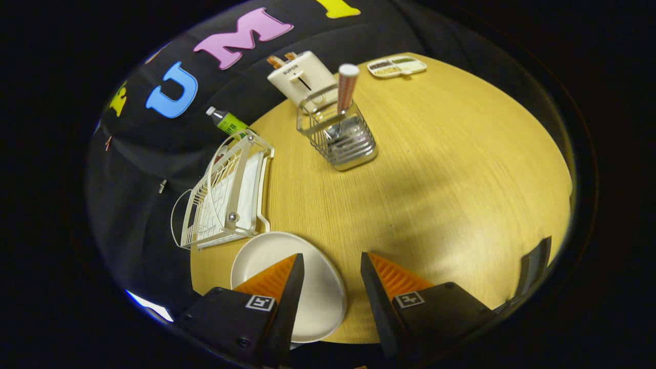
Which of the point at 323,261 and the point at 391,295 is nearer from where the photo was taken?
the point at 391,295

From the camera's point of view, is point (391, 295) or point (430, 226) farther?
point (430, 226)

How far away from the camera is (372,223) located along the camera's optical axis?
0.182m

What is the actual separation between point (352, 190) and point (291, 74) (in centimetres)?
29.0

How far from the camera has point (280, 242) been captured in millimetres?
214

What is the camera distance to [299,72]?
0.809 feet

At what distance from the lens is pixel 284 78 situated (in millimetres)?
257

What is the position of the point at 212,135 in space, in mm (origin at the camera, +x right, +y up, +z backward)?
(-613, 326, -651)

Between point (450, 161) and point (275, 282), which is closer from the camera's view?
point (275, 282)

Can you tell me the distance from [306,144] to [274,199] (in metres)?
0.134

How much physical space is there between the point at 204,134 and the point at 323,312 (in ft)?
3.090

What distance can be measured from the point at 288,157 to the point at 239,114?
0.526 metres

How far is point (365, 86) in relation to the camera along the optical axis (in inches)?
12.79

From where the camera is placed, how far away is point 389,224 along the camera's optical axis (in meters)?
0.171

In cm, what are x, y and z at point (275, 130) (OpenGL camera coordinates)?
(-16.1, 19.8, -43.1)

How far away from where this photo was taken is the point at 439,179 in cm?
16.4

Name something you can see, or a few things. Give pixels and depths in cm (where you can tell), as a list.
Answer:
- bottle (228, 123): 37.8 cm
- wire basket (343, 141)
- rack (225, 194)
- small tray (396, 66)
- toaster (302, 77): 25.9 cm
- plate (318, 292): 16.3 cm

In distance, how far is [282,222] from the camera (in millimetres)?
253
